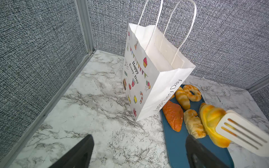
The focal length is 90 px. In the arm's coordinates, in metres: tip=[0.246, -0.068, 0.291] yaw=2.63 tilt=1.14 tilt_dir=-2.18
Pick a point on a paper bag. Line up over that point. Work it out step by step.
Paper bag: pixel (152, 75)
Where the gripper would land: (120, 158)
Gap right in the image ≈ 0.046 m
Gap up in the image ≈ 0.134 m
Image right, in the arm's axes = (cos(yaw), sin(yaw)) = (cos(2.63), sin(2.63)) = (-0.872, 0.490)
Image up, in the arm's axes = (-sin(yaw), cos(yaw)) = (-0.490, -0.872)
Move = gap right * image right + gap up * image up = 0.046 * (-0.872, 0.490) + 0.134 * (-0.490, -0.872) = (-0.106, -0.094) m
Goal = tip + move = (0.246, -0.068) + (-0.106, -0.094) = (0.140, -0.162) m
Length of the move = sqrt((-0.106)^2 + (-0.094)^2) = 0.142 m
Lined up before moving (within 0.02 m)? 0.142 >= 0.02, so no
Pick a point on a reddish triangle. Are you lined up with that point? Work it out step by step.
Reddish triangle: pixel (173, 116)
Where the gripper would land: (120, 158)
Gap right in the image ≈ 0.204 m
Gap up in the image ≈ 0.132 m
Image right, in the arm's axes = (cos(yaw), sin(yaw)) = (cos(2.63), sin(2.63)) = (-0.872, 0.490)
Image up, in the arm's axes = (-sin(yaw), cos(yaw)) = (-0.490, -0.872)
Move = gap right * image right + gap up * image up = 0.204 * (-0.872, 0.490) + 0.132 * (-0.490, -0.872) = (-0.243, -0.015) m
Goal = tip + move = (0.246, -0.068) + (-0.243, -0.015) = (0.003, -0.083) m
Length of the move = sqrt((-0.243)^2 + (-0.015)^2) = 0.243 m
Lined up (within 0.02 m)? 0.243 >= 0.02, so no
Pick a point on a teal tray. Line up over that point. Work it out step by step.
Teal tray: pixel (174, 144)
Where the gripper would land: (120, 158)
Gap right in the image ≈ 0.206 m
Gap up in the image ≈ 0.041 m
Image right, in the arm's axes = (cos(yaw), sin(yaw)) = (cos(2.63), sin(2.63)) = (-0.872, 0.490)
Image up, in the arm's axes = (-sin(yaw), cos(yaw)) = (-0.490, -0.872)
Move = gap right * image right + gap up * image up = 0.206 * (-0.872, 0.490) + 0.041 * (-0.490, -0.872) = (-0.200, 0.065) m
Goal = tip + move = (0.246, -0.068) + (-0.200, 0.065) = (0.046, -0.003) m
Length of the move = sqrt((-0.200)^2 + 0.065^2) = 0.210 m
Lined up before moving (within 0.02 m)? 0.210 >= 0.02, so no
